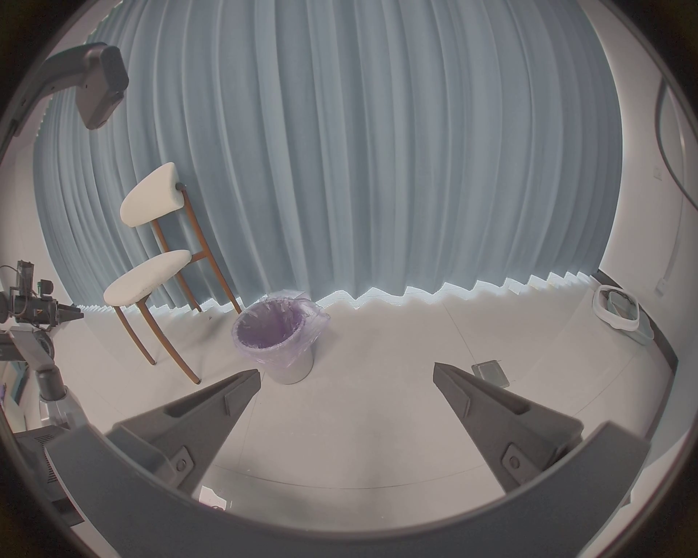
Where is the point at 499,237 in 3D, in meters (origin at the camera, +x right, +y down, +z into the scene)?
(0.766, -0.214, 0.786)

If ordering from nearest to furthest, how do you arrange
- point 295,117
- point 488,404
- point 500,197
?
point 488,404 < point 295,117 < point 500,197

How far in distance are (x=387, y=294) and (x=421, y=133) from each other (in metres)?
0.767

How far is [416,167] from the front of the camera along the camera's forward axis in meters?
0.644

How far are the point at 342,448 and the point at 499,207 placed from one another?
112.5 cm

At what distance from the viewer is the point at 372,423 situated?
18.87 inches

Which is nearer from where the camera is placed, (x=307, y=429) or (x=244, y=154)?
(x=307, y=429)

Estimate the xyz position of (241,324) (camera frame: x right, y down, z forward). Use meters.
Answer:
(-0.358, 0.150, 0.576)

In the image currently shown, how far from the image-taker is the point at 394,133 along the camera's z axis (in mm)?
568

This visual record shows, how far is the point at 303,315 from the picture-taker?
1.855 feet

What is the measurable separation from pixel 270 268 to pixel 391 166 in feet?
2.275

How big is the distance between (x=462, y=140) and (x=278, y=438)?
48.56 inches

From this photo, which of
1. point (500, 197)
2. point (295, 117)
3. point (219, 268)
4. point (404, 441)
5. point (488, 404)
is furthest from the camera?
point (219, 268)

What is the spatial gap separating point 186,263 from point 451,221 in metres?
1.146

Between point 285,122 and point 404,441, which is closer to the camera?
point 404,441

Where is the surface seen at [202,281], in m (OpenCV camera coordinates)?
(-0.858, 0.010, 0.941)

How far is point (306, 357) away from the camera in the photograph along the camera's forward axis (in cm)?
62.7

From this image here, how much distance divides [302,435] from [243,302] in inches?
30.08

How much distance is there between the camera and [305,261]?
83.4 cm

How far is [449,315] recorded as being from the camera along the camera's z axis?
816mm

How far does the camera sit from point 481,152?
58.3 cm

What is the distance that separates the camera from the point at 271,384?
62.0cm

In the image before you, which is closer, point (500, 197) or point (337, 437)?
point (337, 437)
